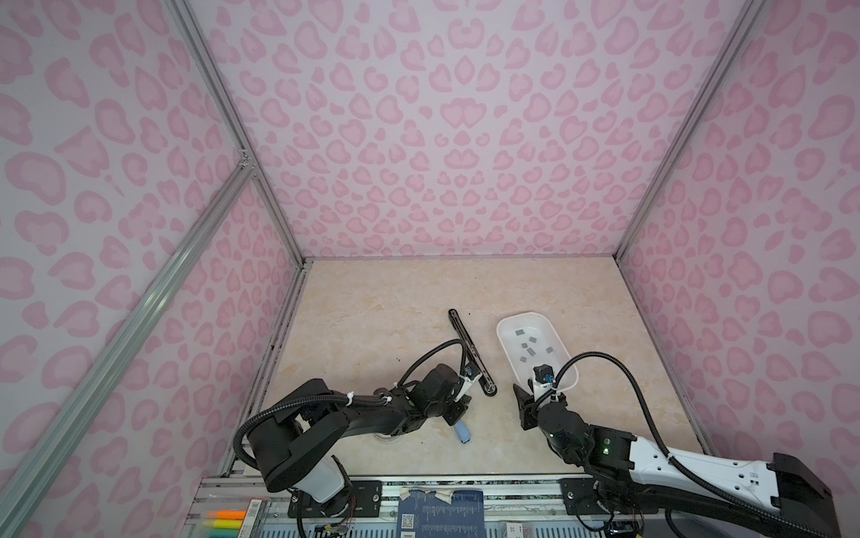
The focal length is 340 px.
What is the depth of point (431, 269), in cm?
120.0
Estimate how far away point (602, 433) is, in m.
0.609
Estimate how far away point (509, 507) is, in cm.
73.7
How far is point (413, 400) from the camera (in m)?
0.687
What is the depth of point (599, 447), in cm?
59.4
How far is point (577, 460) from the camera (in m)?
0.627
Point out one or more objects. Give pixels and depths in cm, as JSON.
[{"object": "blue mini stapler", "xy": [463, 433], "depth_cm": 81.3}]
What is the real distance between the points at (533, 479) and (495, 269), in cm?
65.8
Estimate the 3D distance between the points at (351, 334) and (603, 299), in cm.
82.8
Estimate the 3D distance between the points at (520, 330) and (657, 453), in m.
0.511
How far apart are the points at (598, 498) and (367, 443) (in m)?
0.541
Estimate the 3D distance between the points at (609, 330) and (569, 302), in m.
0.146
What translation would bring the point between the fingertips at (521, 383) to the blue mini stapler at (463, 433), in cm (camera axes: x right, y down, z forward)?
-13.8, 12.3, 0.9
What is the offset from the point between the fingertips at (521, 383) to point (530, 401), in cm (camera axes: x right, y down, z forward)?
-0.1, 1.2, -8.5
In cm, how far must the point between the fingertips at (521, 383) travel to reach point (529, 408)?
10.9
